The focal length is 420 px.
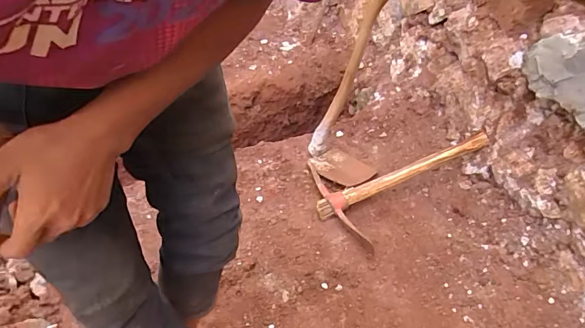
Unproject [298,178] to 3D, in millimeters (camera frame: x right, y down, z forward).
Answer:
(24, 53, 1454)

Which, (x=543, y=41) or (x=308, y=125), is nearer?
(x=543, y=41)

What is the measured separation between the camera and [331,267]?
45.17 inches

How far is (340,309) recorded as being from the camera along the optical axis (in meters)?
1.04

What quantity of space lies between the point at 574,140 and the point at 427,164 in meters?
0.42

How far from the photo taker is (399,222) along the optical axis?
128.3 centimetres

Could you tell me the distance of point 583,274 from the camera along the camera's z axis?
102.5cm

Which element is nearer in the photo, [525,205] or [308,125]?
[525,205]

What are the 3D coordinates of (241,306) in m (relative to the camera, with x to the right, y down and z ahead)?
(-0.124, 0.358, 1.049)

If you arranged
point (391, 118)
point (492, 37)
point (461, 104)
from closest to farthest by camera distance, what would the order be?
point (492, 37), point (461, 104), point (391, 118)

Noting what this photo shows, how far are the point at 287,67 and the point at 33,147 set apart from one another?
160.0cm

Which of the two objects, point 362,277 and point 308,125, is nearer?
point 362,277

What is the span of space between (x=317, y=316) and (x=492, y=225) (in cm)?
61.3

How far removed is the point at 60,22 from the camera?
278mm

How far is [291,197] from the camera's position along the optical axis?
4.532ft

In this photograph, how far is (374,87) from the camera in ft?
6.12

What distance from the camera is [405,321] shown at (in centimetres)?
101.8

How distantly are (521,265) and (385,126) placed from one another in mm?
754

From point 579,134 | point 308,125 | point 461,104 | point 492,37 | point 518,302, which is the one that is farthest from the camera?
point 308,125

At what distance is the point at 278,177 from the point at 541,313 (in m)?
0.88

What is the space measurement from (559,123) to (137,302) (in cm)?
121.9

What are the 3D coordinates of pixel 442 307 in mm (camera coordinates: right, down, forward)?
(390, 373, 1046)

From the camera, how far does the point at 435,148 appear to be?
5.001ft
